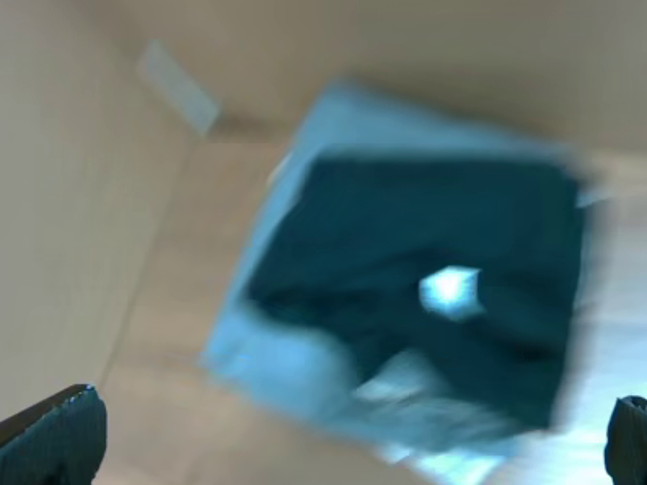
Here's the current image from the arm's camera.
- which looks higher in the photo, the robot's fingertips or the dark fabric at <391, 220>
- the dark fabric at <391, 220>
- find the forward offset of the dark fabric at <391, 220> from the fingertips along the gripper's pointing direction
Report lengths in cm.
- 29.1 cm
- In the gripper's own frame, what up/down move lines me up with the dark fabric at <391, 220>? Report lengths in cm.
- down 9.7 cm
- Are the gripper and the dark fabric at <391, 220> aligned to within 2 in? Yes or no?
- no
